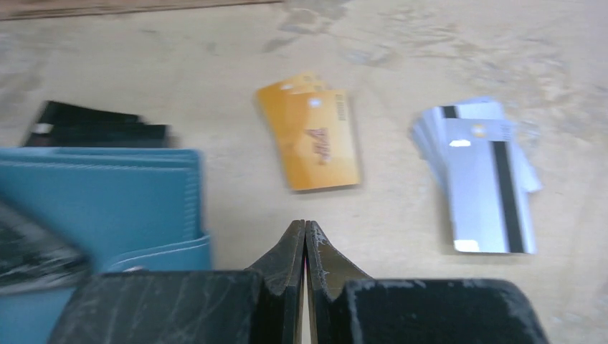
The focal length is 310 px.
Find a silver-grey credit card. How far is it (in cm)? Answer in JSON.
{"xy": [488, 201], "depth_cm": 22.9}
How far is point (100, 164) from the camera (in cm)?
12.4
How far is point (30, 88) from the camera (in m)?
0.30
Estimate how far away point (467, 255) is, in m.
0.23
